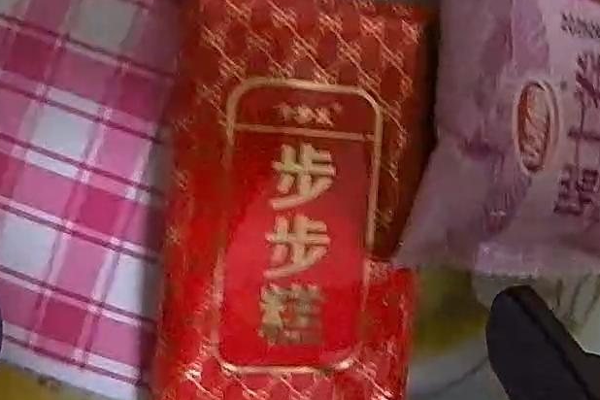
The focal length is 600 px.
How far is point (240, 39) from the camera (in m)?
0.120
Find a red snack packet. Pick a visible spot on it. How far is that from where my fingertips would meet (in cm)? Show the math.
Where the fingertips would meet: at (238, 276), depth ≈ 13.1 cm
Red snack packet: at (303, 92), depth ≈ 12.0 cm
Ahead = object depth - fingertip depth = 12.0 - 13.1 = -1.1 cm
Right of the fingertips ≈ 1.3 cm
Down from the fingertips ≈ -4.1 cm
Total distance = √(ahead² + right² + down²) = √((-1.1)² + 1.3² + (-4.1)²) = 4.4 cm
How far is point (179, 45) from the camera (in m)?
0.130
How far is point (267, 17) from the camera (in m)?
0.121
